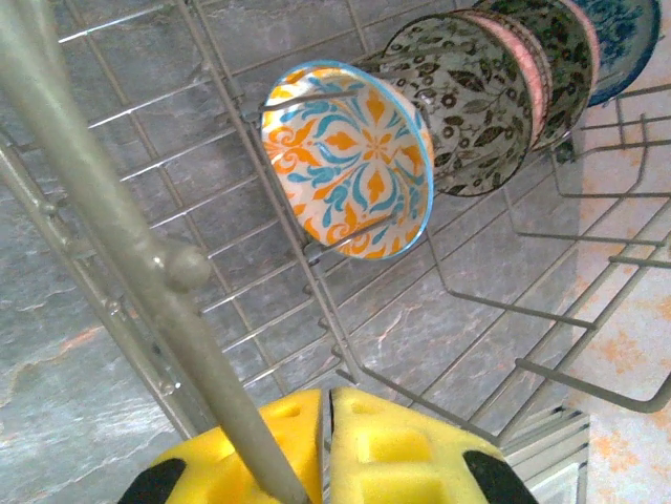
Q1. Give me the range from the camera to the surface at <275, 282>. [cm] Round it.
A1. The surface at <275, 282> sits about 31 centimetres away.

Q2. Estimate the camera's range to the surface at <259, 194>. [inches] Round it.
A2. That's 12 inches.

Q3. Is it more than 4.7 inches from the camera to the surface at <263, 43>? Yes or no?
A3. yes

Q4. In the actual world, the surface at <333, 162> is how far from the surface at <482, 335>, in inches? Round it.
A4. About 11 inches.

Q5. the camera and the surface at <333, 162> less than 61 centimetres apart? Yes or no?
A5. yes

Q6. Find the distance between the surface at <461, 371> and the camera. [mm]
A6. 440 millimetres.

